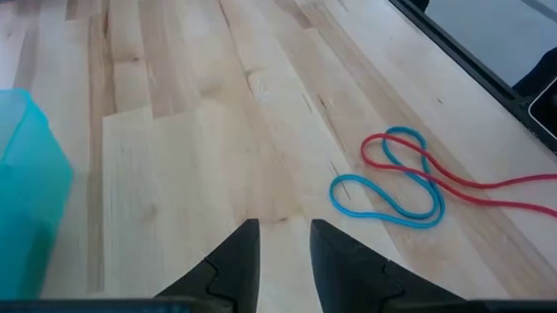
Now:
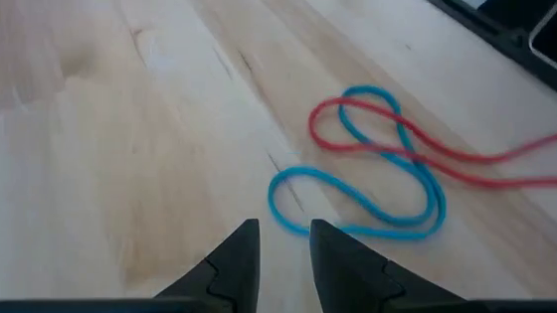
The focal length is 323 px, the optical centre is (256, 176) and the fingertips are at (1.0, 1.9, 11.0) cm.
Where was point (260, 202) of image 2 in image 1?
[324, 193]
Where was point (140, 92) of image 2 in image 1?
[250, 115]
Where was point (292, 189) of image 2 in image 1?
[345, 187]
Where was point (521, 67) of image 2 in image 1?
[524, 126]
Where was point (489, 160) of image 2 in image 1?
[483, 187]
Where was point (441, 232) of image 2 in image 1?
[438, 225]
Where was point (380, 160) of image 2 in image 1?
[405, 177]
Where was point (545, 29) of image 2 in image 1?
[540, 101]
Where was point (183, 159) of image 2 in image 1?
[276, 160]
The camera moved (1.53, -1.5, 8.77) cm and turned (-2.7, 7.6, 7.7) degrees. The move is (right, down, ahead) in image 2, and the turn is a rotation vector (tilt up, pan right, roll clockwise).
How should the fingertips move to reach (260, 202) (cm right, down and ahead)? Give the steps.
In image 1: (324, 193)
Lens distortion: small
Corrected for the turn = (324, 193) rotated by (2.7, -7.6, -7.7) degrees = (281, 171)
Shift in y = 171 - 202 = -31 px
Pixels from centre = 171 - 176 = -5 px
Depth = (focal length * move down - pixels from centre * move ahead) / shift = (323 * (-1.5) - (-5) * 8.77) / (-31) = (-484.5 - (-43.85)) / (-31) = -440.65 / (-31) = 14.2 cm
Right of the camera = (x - centre x) * depth / focal length = (260 - 256) * 14.2 / 323 = 0.2 cm
Down from the camera = (y - centre y) * depth / focal length = (202 - 176) * 14.2 / 323 = 1.1 cm
Offset = (right, down, depth) - fingertips = (0.2, 1.1, 14.2) - (1.0, 1.9, 11.0) = (-0.8, -0.8, 3.2) cm
If I closed now, would that point be between the fingertips? no
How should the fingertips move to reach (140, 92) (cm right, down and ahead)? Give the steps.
In image 1: (250, 115)
Lens distortion: small
Corrected for the turn = (250, 115) rotated by (2.7, -7.6, -7.7) degrees = (197, 103)
Shift in x = 197 - 140 = 57 px
Pixels from centre = 197 - 256 = -59 px
Depth = (focal length * move right - pixels from centre * move ahead) / shift = (323 * 1.53 - (-59) * 8.77) / 57 = (494.19 - (-517.43)) / 57 = 1011.62 / 57 = 17.7 cm
Right of the camera = (x - centre x) * depth / focal length = (140 - 256) * 17.7 / 323 = -6.4 cm
Down from the camera = (y - centre y) * depth / focal length = (92 - 176) * 17.7 / 323 = -4.6 cm
Offset = (right, down, depth) - fingertips = (-6.4, -4.6, 17.7) - (1.0, 1.9, 11.0) = (-7.4, -6.5, 6.7) cm
If I closed now, would that point be between the fingertips? no
